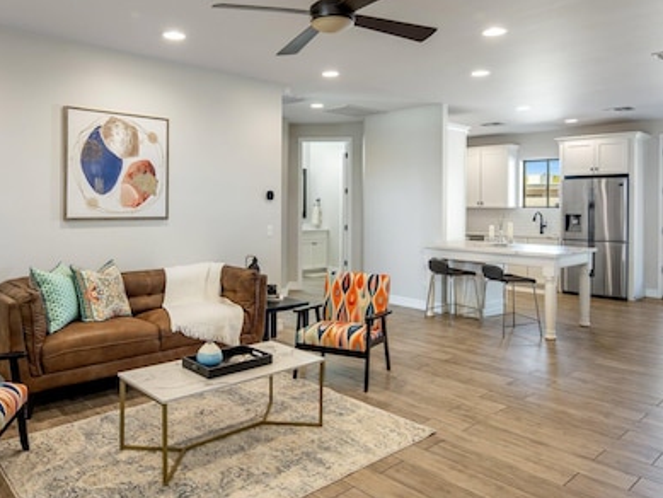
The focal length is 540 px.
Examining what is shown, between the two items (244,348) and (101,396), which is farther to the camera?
(101,396)

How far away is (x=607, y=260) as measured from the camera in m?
8.57

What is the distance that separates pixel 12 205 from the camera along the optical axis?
4081mm

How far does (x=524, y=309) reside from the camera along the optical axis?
7790 millimetres

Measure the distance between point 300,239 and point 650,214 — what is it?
17.7 ft

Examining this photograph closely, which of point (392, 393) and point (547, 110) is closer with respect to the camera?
point (392, 393)

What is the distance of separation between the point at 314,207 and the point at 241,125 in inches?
197

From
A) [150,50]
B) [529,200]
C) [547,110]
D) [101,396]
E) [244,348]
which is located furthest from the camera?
[529,200]

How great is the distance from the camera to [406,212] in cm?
754

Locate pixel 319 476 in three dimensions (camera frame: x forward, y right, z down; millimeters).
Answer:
(2758, -67, 1169)

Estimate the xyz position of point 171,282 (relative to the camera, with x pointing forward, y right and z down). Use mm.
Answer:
(4768, -1442, 300)

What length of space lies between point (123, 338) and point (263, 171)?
103 inches

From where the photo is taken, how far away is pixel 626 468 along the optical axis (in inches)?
117

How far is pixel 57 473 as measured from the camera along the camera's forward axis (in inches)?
105

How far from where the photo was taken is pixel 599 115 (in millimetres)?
8281

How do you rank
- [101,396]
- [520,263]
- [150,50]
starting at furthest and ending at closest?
[520,263] > [150,50] > [101,396]

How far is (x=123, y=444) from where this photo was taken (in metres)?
2.97

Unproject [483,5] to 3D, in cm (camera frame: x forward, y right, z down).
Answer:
(378, 101, -163)

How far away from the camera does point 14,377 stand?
9.89 ft

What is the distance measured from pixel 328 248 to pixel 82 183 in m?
6.48

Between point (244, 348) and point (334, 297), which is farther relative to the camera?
point (334, 297)

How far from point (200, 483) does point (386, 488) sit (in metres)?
0.92

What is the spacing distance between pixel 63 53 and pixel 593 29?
13.6 ft
